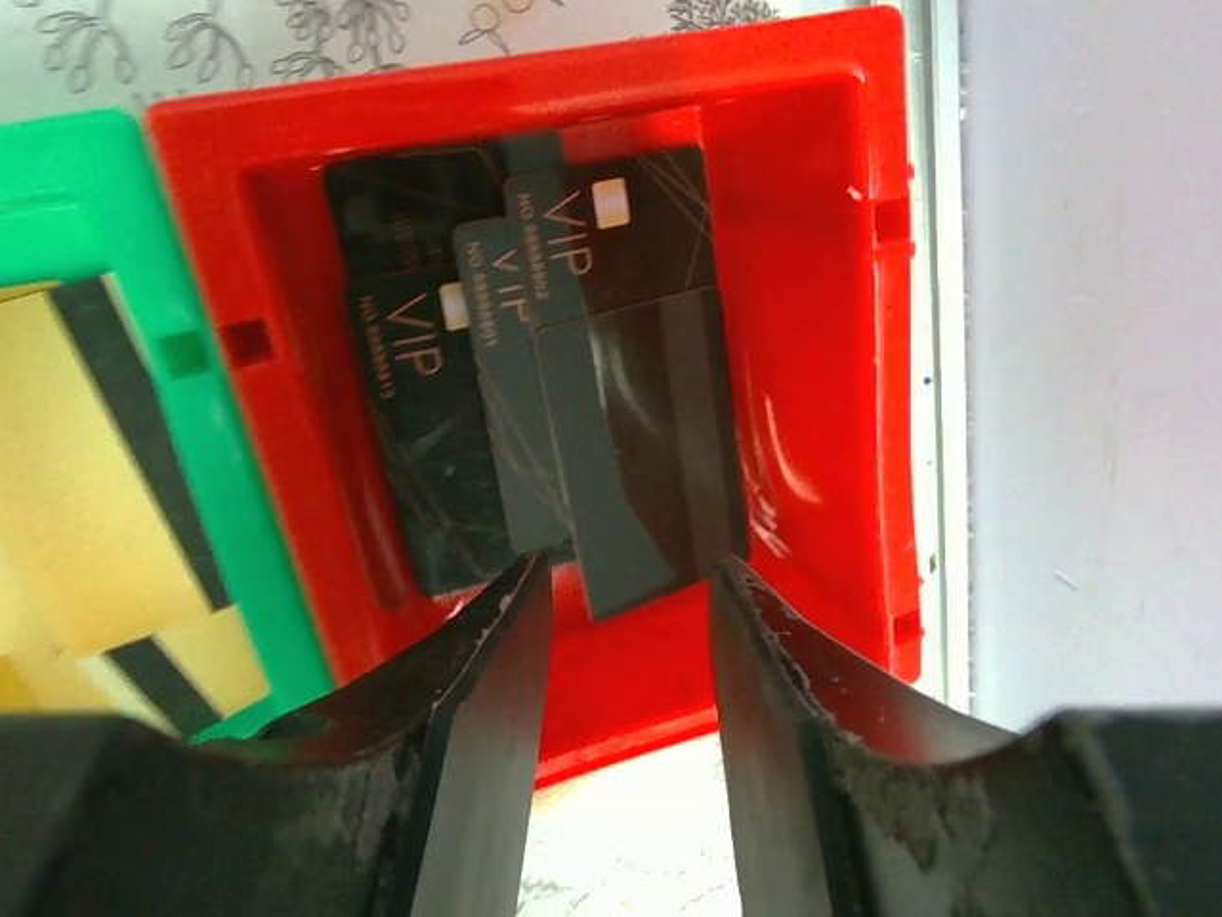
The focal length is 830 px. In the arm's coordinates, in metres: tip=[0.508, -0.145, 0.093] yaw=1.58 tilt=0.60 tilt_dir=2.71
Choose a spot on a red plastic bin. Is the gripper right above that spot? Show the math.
Red plastic bin: at (655, 94)
Spot straight below the gripper: (551, 446)
Gap right in the picture ≈ 0.008 m
Gap up in the picture ≈ 0.079 m
Picture right, in the arm's axes = (cos(yaw), sin(yaw)) = (cos(1.58), sin(1.58)) = (-0.009, 1.000)
Picture up, in the arm's axes = (-sin(yaw), cos(yaw)) = (-1.000, -0.009)
Move = gap right × picture right + gap up × picture up = 0.008 × (-0.009, 1.000) + 0.079 × (-1.000, -0.009) = (-0.079, 0.007) m
Target = tip + move = (0.508, -0.145) + (-0.079, 0.007) = (0.429, -0.138) m
Distance to move = √((-0.079)² + 0.007²) = 0.079 m
Lined up (within 0.02 m)? 0.079 ≥ 0.02, so no
